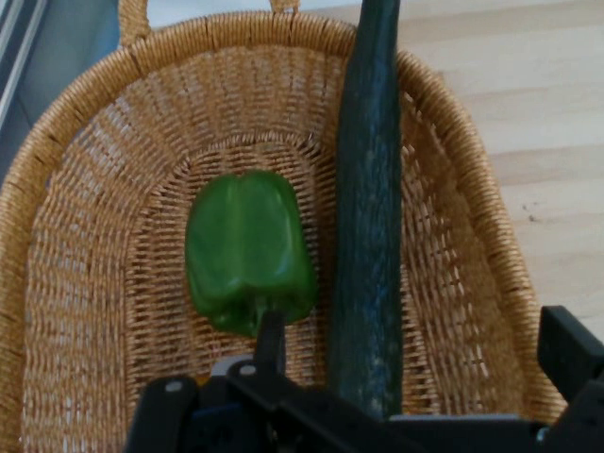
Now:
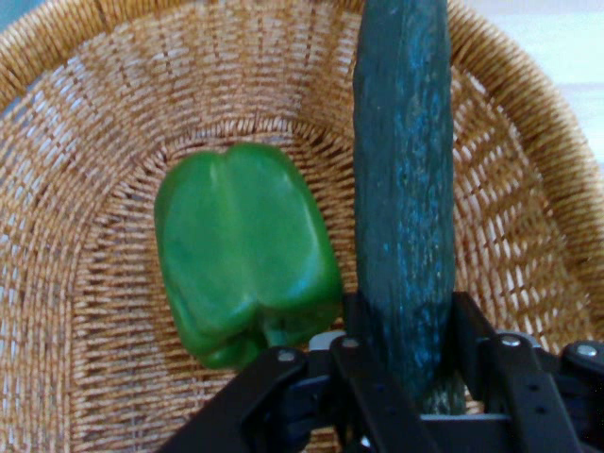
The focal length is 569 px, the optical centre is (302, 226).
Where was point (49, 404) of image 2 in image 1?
[109, 341]
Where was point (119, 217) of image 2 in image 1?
[156, 209]
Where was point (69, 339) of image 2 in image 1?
[122, 296]
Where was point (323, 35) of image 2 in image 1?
[300, 69]
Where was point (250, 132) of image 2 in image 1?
[251, 143]
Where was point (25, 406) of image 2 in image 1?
[93, 343]
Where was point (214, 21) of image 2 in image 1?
[219, 64]
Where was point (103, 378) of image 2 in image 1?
[147, 323]
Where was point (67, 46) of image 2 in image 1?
[115, 90]
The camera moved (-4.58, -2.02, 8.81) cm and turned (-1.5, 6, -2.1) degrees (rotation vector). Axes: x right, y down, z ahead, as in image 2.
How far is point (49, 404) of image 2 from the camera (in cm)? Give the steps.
Same point in image 1: (109, 341)
Lens distortion: small
Without the rotation = (109, 341) rotated by (1.5, -6, 2.1) degrees = (37, 322)
Shift in y = 322 − 404 = -82 px
Pixels from centre = 322 − 226 = 96 px
Depth = (focal length × move down − pixels from centre × move ahead) ÷ shift = (569 × (-2.02) − 96 × 8.81) ÷ (-82) = (-1149.38 − 845.76) ÷ (-82) = -1995.14 ÷ (-82) = 24.3 cm
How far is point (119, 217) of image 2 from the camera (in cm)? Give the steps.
Same point in image 1: (156, 209)
Lens distortion: small
Without the rotation = (156, 209) rotated by (1.5, -6, 2.1) degrees = (91, 187)
Shift in y = 187 − 217 = -30 px
Pixels from centre = 187 − 226 = -39 px
Depth = (focal length × move down − pixels from centre × move ahead) ÷ shift = (569 × (-2.02) − (-39) × 8.81) ÷ (-30) = (-1149.38 − (-343.59)) ÷ (-30) = -805.79 ÷ (-30) = 26.9 cm
